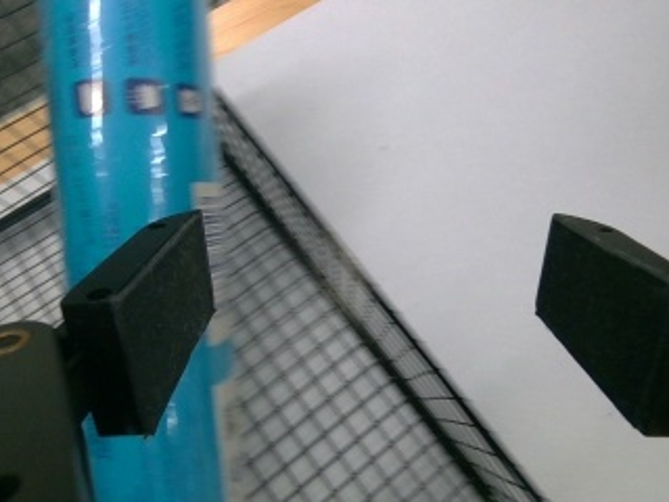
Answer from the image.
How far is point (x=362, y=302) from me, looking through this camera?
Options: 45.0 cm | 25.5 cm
25.5 cm
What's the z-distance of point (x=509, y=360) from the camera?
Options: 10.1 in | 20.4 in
10.1 in
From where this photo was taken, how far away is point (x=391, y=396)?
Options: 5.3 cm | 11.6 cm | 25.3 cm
25.3 cm
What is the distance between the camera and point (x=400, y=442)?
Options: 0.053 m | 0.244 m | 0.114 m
0.244 m
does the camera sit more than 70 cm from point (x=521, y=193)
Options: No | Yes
No
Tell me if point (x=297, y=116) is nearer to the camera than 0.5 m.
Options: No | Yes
Yes
